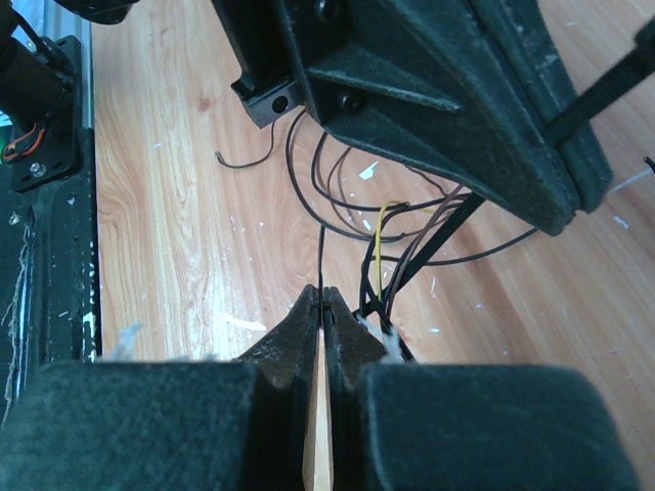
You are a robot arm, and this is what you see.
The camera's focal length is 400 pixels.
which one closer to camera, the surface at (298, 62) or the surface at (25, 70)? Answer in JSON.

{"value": "surface at (298, 62)"}

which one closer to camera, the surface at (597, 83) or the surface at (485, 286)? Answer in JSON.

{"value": "surface at (597, 83)"}

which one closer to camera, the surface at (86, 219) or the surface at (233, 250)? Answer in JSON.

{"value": "surface at (233, 250)"}

